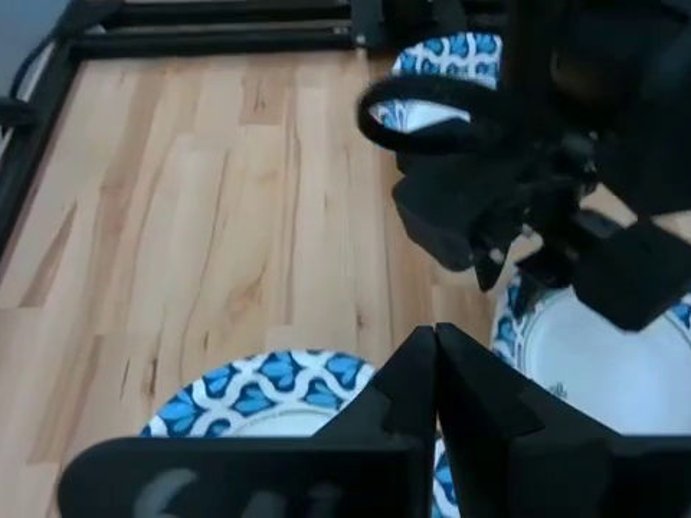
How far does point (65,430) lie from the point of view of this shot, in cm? About 33.9 centimetres.
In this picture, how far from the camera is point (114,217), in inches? It's roughly 16.9 inches from the lens.
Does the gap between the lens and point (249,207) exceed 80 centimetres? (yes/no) No.
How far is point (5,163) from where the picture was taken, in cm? 45.8 centimetres from the camera.
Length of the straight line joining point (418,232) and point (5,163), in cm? Somewhere around 42.9 centimetres.
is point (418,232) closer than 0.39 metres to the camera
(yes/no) Yes.
